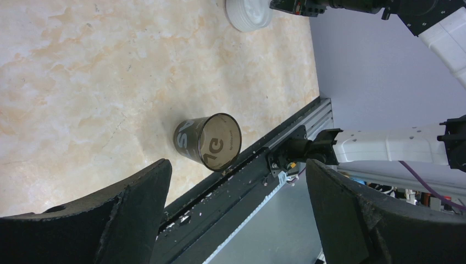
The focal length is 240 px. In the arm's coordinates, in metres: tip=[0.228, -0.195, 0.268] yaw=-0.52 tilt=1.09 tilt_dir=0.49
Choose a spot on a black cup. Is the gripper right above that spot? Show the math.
Black cup: at (214, 151)
Where the gripper would land: (105, 142)
Gap right in the image ≈ 0.164 m
Gap up in the image ≈ -0.020 m
Image right, in the arm's axes = (cos(yaw), sin(yaw)) = (cos(-0.52), sin(-0.52)) = (0.868, -0.497)
Image up, in the arm's axes = (-sin(yaw), cos(yaw)) = (0.497, 0.868)
Move = gap right * image right + gap up * image up = 0.164 * (0.868, -0.497) + (-0.020) * (0.497, 0.868) = (0.132, -0.099) m
Target = tip + move = (0.228, -0.195) + (0.132, -0.099) = (0.360, -0.294) m
Length of the move = sqrt(0.132^2 + (-0.099)^2) = 0.165 m
Lined up (within 0.02 m)? 0.165 >= 0.02, so no
